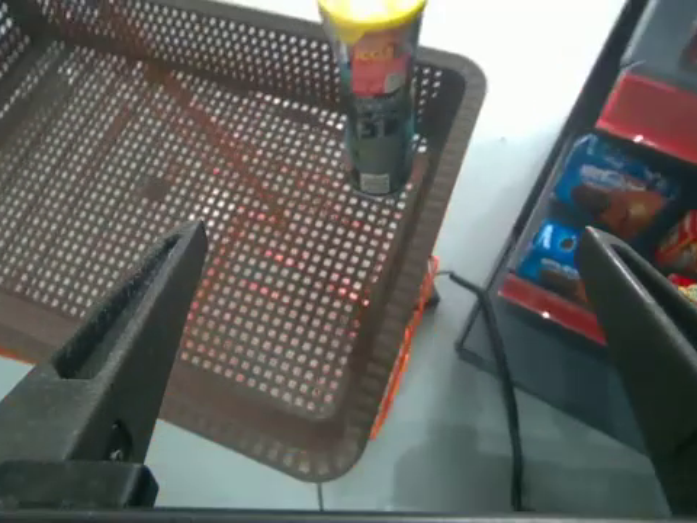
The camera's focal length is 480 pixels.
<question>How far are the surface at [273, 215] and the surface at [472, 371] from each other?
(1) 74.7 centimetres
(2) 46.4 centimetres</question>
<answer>1</answer>
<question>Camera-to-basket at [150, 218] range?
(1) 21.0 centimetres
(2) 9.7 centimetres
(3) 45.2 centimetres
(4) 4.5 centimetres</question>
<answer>3</answer>
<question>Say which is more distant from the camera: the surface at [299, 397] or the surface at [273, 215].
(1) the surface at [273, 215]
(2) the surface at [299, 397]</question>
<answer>1</answer>
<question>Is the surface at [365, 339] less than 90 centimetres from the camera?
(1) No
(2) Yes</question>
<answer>2</answer>
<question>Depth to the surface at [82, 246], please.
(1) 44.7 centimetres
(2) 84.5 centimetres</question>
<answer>1</answer>
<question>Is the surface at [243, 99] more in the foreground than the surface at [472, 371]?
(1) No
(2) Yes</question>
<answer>2</answer>
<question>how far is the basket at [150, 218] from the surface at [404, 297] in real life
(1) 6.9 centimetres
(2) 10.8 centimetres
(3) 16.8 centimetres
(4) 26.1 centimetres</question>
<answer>4</answer>
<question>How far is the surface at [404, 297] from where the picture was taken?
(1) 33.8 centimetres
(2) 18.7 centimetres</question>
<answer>1</answer>
